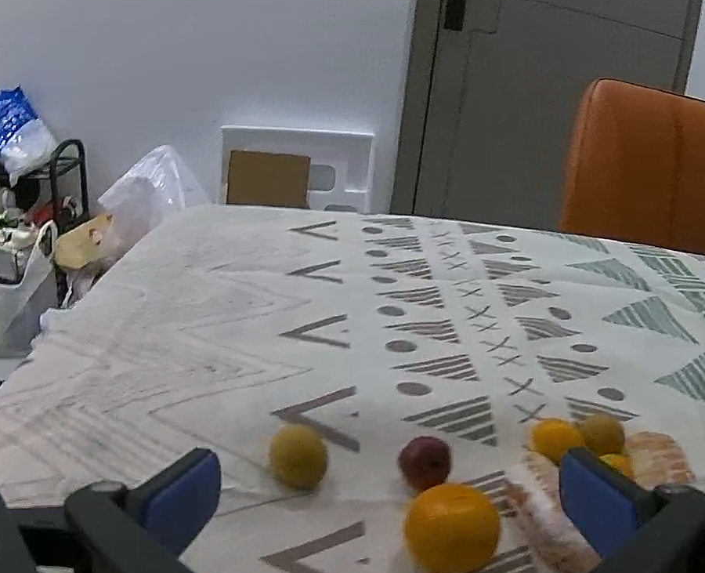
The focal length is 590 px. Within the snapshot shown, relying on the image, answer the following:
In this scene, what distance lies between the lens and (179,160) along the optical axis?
1.619 metres

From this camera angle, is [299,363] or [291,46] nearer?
[299,363]

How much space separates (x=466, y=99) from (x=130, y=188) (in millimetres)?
1002

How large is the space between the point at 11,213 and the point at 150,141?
49.5 centimetres

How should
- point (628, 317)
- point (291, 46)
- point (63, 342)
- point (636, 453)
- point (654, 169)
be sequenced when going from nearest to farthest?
point (636, 453)
point (63, 342)
point (628, 317)
point (654, 169)
point (291, 46)

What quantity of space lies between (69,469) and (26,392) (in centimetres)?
7.1

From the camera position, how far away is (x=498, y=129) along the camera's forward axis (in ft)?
5.506

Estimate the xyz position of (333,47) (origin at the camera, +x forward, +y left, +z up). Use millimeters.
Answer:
(1591, 63, 693)

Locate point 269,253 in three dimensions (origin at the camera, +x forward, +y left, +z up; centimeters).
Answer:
(46.7, 6.7, 2.7)

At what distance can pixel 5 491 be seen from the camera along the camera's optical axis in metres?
0.220

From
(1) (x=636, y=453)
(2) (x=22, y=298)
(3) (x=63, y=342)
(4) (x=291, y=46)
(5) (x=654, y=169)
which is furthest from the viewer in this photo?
(4) (x=291, y=46)

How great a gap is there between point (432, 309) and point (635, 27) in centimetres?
159.3

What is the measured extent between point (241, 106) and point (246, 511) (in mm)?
1595

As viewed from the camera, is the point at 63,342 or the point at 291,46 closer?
the point at 63,342

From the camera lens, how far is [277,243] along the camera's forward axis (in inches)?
19.10

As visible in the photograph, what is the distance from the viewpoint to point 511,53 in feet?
5.171

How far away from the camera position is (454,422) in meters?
0.289

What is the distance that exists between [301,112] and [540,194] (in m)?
0.782

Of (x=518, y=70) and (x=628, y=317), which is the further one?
(x=518, y=70)

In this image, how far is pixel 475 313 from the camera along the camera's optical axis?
0.401 metres

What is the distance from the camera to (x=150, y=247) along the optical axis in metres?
0.465

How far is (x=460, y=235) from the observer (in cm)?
53.3

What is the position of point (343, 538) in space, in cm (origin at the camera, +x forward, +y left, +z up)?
(22.5, 0.5, -10.4)
